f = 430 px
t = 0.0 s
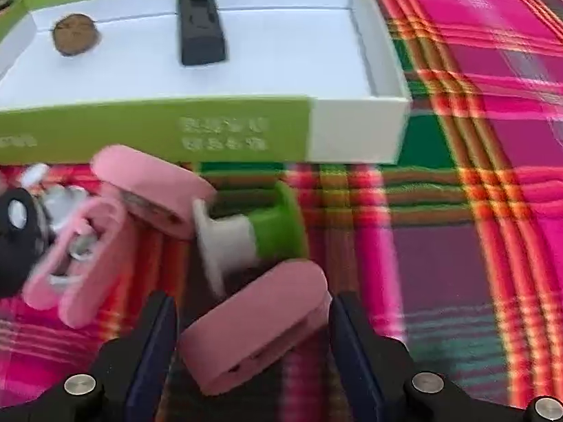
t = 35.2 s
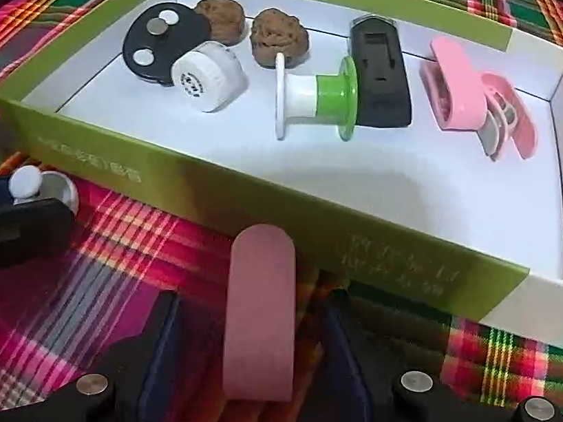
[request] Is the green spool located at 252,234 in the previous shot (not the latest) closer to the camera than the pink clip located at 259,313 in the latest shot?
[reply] No.
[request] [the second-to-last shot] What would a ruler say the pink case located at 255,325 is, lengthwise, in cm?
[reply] About 5 cm.
